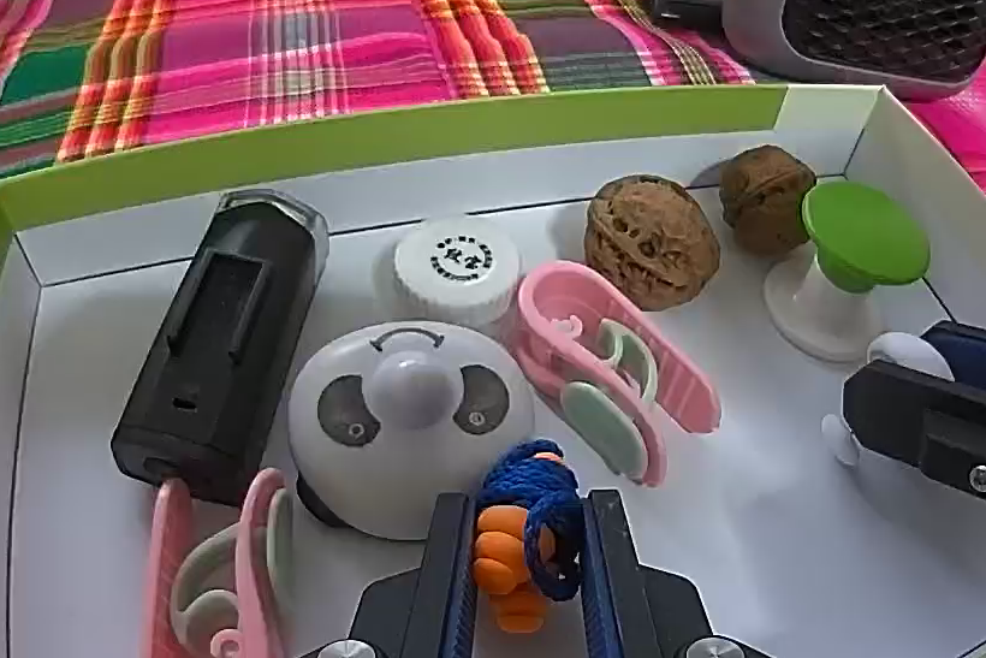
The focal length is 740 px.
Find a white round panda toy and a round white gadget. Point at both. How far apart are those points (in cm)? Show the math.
White round panda toy: at (403, 412), depth ≈ 12.5 cm
Round white gadget: at (456, 271), depth ≈ 15.0 cm
Gap across the image ≈ 2.7 cm
Depth gap = 15.0 - 12.5 = 2.5 cm
Distance = √(gap across the image² + depth gap²) = √(2.7² + 2.5²) = 3.7 cm
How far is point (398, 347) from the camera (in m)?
0.132
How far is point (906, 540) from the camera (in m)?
0.140
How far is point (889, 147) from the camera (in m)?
0.195
